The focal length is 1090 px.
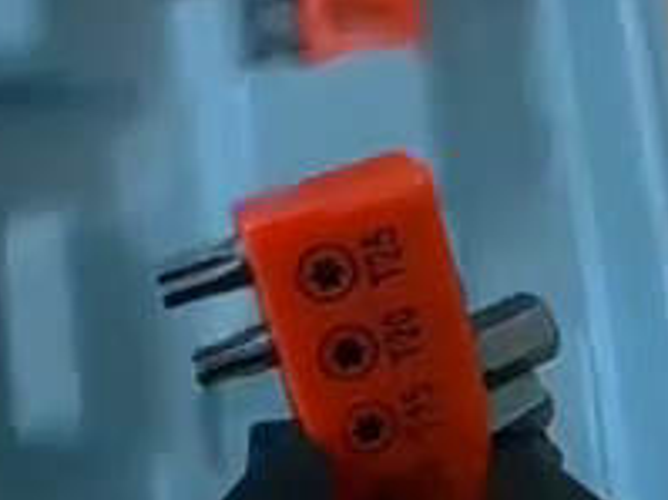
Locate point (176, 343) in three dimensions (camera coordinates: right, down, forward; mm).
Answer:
(-23, 14, 156)

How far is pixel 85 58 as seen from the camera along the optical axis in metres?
0.159

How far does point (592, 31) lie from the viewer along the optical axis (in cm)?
17.2

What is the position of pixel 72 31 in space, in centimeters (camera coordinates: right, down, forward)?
(-3.8, -3.1, 15.7)

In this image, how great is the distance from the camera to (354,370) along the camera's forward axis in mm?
95

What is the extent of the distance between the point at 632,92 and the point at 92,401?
0.094m

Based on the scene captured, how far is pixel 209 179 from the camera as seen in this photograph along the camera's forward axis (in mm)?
164

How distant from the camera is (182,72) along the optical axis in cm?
16.5

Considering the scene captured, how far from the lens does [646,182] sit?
170 millimetres

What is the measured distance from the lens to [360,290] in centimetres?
9.4

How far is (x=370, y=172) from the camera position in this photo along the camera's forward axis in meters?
0.096

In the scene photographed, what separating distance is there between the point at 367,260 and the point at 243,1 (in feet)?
0.270

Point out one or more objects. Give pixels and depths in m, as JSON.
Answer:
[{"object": "orange bit holder", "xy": [370, 431], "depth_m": 0.096}]

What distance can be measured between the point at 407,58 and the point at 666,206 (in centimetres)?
4.6

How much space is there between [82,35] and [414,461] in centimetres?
9.0
